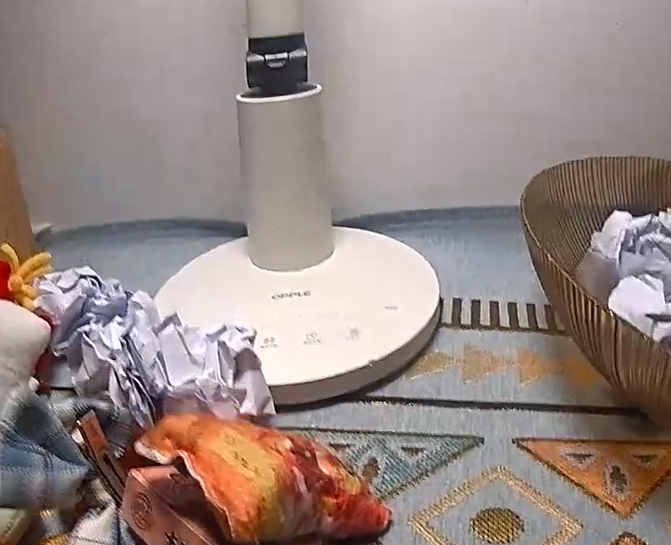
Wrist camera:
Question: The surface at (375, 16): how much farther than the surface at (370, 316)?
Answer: roughly 50 millimetres

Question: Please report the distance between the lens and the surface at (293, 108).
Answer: roughly 274 millimetres

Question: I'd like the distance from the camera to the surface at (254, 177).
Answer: roughly 296 millimetres

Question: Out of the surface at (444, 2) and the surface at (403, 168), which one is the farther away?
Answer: the surface at (403, 168)

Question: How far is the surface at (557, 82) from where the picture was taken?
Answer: roughly 318 millimetres

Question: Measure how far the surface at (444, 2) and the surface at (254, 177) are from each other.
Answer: roughly 157 millimetres

